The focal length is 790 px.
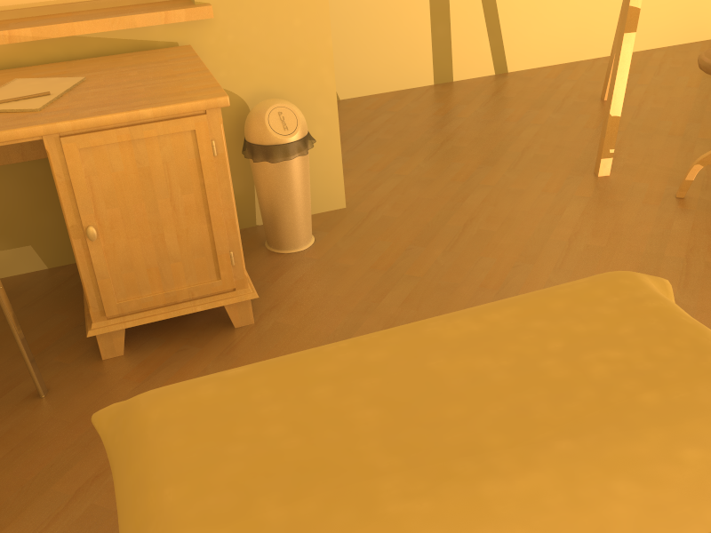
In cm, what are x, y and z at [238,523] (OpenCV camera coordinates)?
(-17, 38, 116)

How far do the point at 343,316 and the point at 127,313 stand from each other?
0.63m

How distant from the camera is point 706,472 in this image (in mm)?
1176

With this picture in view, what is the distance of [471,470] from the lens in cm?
122

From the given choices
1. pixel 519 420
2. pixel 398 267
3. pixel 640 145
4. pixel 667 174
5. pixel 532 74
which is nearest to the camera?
pixel 519 420

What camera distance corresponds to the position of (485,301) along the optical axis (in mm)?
2444

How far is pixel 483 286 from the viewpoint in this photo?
2.53 metres

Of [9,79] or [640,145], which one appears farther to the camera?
[640,145]

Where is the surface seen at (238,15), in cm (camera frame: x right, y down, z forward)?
(-40, -85, 268)

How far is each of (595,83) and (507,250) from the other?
208cm

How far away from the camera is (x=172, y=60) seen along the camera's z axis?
8.04ft

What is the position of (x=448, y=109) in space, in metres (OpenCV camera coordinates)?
(0.49, -0.83, 4.14)

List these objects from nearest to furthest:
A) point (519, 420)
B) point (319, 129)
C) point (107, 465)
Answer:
point (519, 420), point (107, 465), point (319, 129)

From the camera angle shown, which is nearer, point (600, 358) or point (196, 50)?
point (600, 358)

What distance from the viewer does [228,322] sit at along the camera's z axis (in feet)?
8.02

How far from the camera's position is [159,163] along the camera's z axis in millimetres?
2114

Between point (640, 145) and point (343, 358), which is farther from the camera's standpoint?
point (640, 145)

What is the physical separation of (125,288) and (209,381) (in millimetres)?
869

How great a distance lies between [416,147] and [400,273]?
1.20m

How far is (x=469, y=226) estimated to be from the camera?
2.91 m

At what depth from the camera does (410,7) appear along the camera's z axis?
431 cm

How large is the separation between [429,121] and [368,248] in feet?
4.58

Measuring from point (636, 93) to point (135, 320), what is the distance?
120 inches
